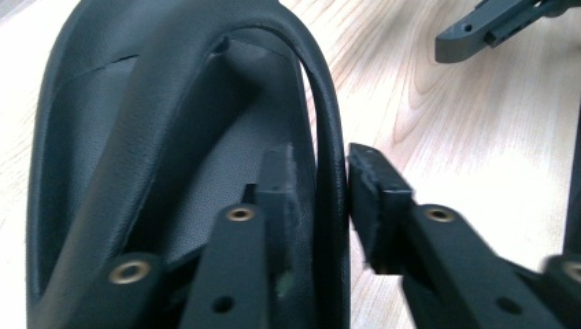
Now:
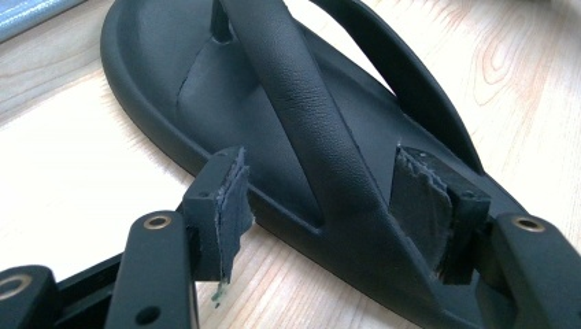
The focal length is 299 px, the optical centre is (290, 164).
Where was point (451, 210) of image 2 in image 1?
on the gripper
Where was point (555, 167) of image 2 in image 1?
[504, 161]
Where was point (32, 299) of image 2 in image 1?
on the gripper
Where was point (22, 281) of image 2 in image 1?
on the gripper
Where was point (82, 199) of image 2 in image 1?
out of view
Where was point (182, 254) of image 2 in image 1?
on the gripper
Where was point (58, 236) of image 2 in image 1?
out of view
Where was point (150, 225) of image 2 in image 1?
on the gripper
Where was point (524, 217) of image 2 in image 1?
on the gripper
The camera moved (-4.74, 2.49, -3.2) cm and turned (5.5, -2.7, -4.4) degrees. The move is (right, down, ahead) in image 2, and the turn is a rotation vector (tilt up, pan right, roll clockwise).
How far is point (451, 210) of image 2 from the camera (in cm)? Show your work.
Match in image 1: it moves with the camera, so can't triangulate
Estimated depth ~ 7.2 cm
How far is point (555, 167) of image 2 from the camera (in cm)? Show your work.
Match in image 1: (504, 161)
Lens distortion: small
Without the rotation = (504, 161) rotated by (-5.5, 2.7, 4.4) degrees = (526, 208)
Disparity in y = 208 - 167 = 41 px
Pixels from centre = 208 - 164 = 44 px
Depth = (focal length * move down - pixels from centre * move ahead) / disparity = (299 * 2.49 - 44 * (-3.2)) / 41 = (744.51 - (-140.8)) / 41 = 885.31 / 41 = 21.6 cm
